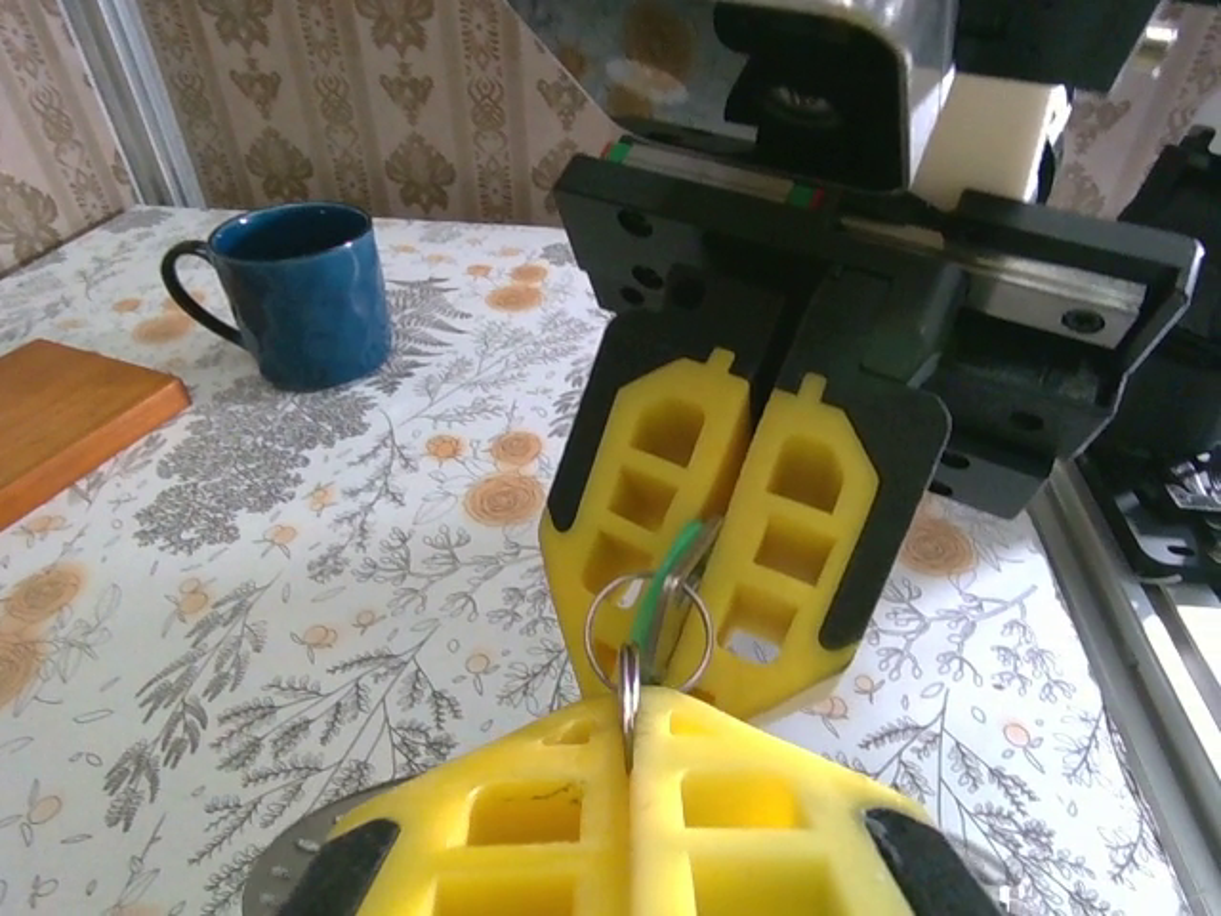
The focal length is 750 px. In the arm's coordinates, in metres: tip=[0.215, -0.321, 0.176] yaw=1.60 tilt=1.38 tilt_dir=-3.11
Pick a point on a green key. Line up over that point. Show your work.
Green key: pixel (666, 575)
Going straight down, the gripper lands: below the picture
Gap right in the picture ≈ 0.006 m
Gap up in the picture ≈ 0.026 m
Picture right, in the arm's axes = (cos(yaw), sin(yaw)) = (cos(1.60), sin(1.60)) = (-0.029, 1.000)
Picture up, in the arm's axes = (-sin(yaw), cos(yaw)) = (-1.000, -0.029)
Move = gap right × picture right + gap up × picture up = 0.006 × (-0.029, 1.000) + 0.026 × (-1.000, -0.029) = (-0.026, 0.005) m
New position = tip + move = (0.215, -0.321) + (-0.026, 0.005) = (0.189, -0.316) m
Length of the move = √((-0.026)² + 0.005²) = 0.026 m
Lined up already (within 0.02 m)? 0.026 ≥ 0.02, so no
